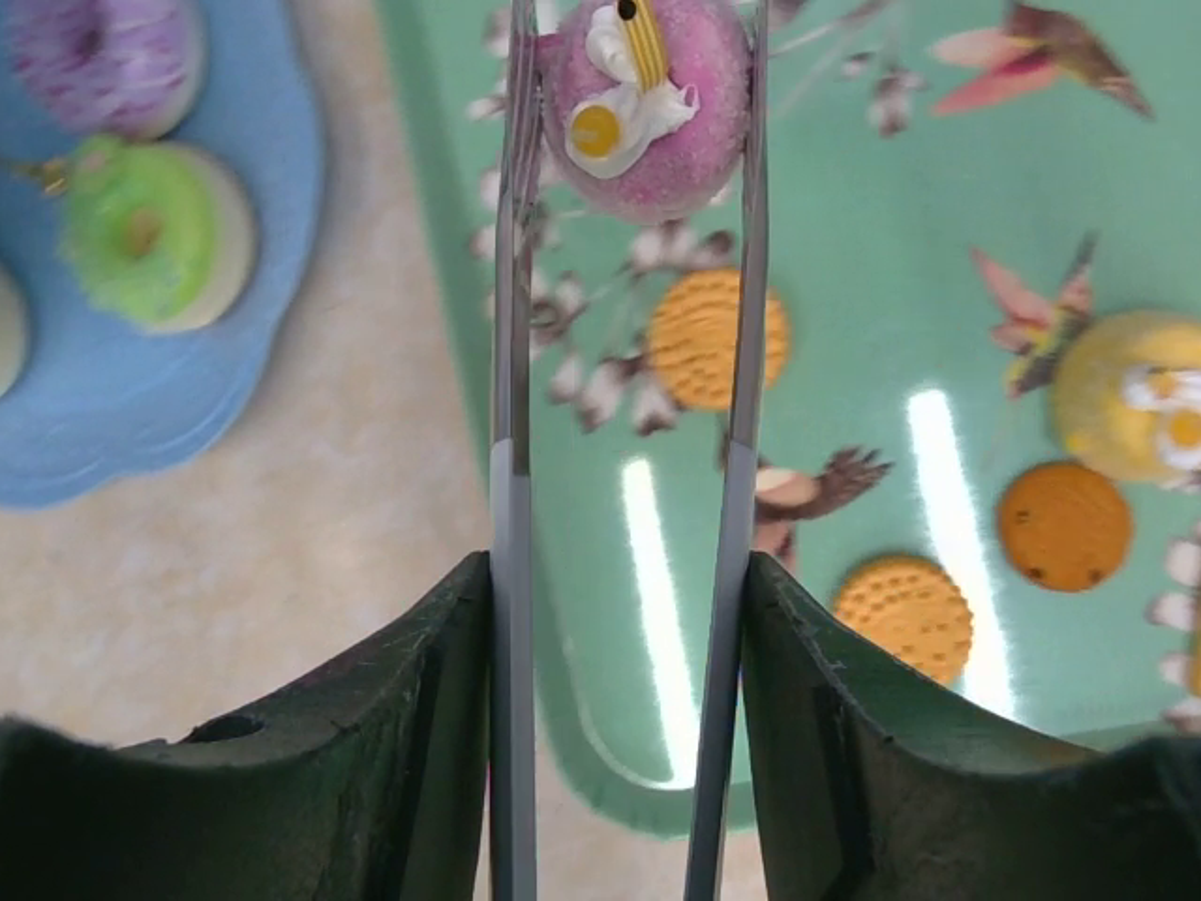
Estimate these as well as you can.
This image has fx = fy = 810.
Prompt: Quick check: the orange biscuit at pixel 1063,505 wider than 0.9 inches?
[A] No
[B] Yes
Response: [B] Yes

Prompt: I'd like the distance from the camera to the orange biscuit at pixel 1063,505.
[A] 5.2 inches
[B] 2.6 inches
[C] 10.5 inches
Response: [C] 10.5 inches

